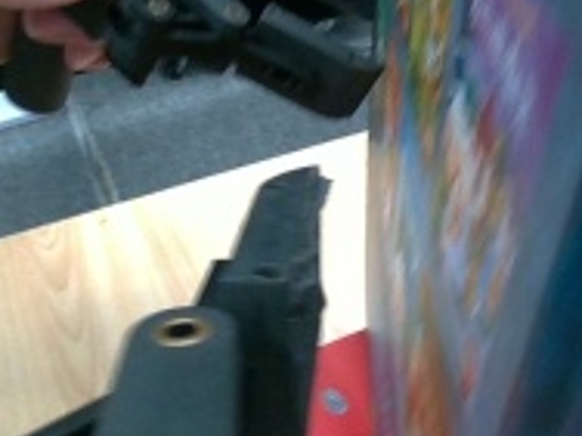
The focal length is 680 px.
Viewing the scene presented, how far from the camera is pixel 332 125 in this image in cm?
153.1

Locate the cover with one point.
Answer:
[568,193]

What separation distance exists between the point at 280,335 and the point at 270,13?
0.129 metres

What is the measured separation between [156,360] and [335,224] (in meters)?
0.377

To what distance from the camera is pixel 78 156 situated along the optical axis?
1.484 m

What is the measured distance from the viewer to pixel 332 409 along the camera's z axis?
31.4 centimetres

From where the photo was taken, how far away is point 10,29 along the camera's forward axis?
0.799 ft

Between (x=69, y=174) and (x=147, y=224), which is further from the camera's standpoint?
(x=69, y=174)

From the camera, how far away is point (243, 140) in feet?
4.938

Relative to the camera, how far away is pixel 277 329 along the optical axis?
0.077 meters

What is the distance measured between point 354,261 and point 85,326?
160mm

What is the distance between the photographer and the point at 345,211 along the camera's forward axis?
0.452 meters

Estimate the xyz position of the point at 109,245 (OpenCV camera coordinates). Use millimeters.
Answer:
(-112, 17, 436)

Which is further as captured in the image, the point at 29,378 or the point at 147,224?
the point at 147,224

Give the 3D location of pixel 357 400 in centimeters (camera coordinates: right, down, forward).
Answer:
(3.2, 8.5, 31.6)

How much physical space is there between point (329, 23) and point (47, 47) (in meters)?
1.586

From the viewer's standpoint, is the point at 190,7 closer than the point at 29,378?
Yes

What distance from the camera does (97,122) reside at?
5.158 feet
